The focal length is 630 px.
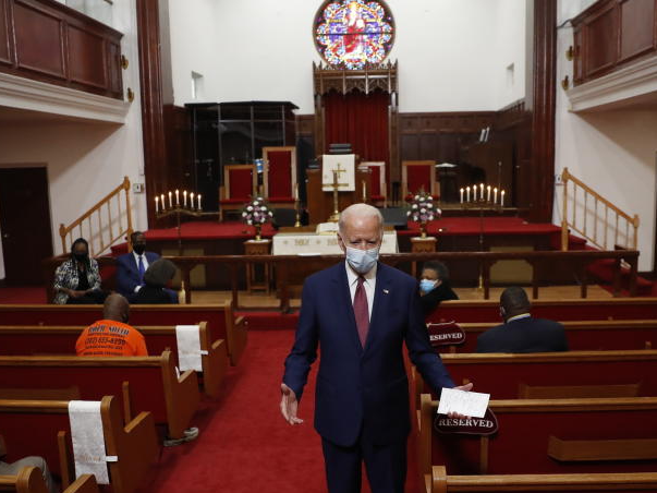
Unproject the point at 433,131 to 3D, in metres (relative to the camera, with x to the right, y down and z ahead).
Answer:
(2.19, -2.38, 13.24)

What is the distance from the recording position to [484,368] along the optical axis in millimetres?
3147

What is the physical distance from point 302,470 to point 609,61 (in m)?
6.81

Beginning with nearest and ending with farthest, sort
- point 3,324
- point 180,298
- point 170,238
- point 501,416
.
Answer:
point 501,416 < point 3,324 < point 180,298 < point 170,238

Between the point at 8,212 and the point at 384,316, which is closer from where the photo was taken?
the point at 384,316

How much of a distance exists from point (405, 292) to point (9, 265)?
34.2 ft

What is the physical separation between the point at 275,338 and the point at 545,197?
18.5 ft

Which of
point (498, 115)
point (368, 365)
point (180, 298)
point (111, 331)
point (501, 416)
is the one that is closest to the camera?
point (368, 365)

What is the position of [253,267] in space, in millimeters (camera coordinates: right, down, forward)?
(-996, 289, 8508)

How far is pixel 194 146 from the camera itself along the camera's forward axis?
1198 centimetres

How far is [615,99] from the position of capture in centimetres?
801

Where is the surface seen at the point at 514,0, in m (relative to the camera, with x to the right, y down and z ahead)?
(3.46, -4.53, 11.84)

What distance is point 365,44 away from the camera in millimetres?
13998

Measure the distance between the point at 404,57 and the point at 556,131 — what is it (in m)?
4.83

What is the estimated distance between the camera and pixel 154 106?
34.6 ft

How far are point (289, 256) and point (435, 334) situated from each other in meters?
3.71

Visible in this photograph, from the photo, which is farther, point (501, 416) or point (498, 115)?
point (498, 115)

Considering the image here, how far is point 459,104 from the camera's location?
1360 cm

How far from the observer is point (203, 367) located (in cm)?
427

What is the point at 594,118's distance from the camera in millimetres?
9715

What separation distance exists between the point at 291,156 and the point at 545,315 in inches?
311

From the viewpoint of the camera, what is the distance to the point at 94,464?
9.40 feet

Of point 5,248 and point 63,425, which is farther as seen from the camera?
point 5,248
